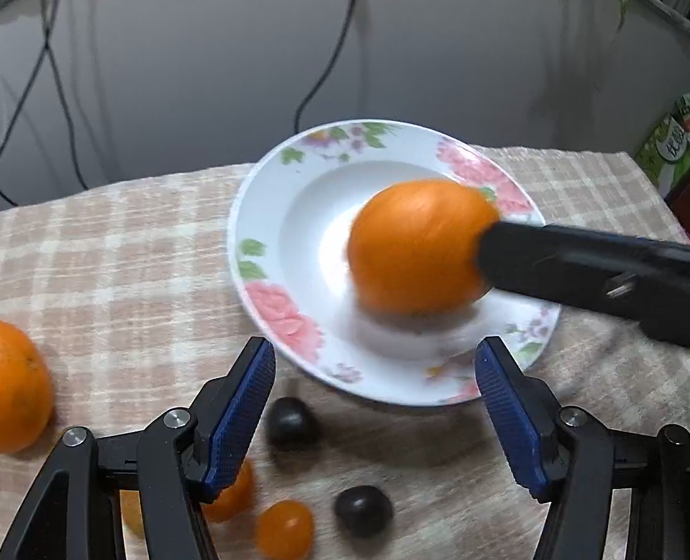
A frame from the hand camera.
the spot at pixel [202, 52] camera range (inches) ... 11.1
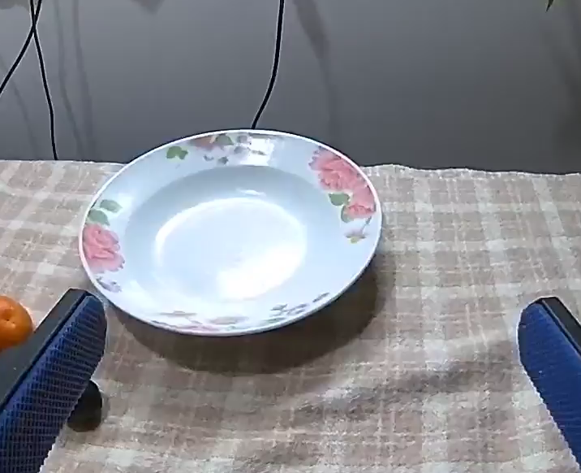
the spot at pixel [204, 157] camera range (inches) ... 13.5
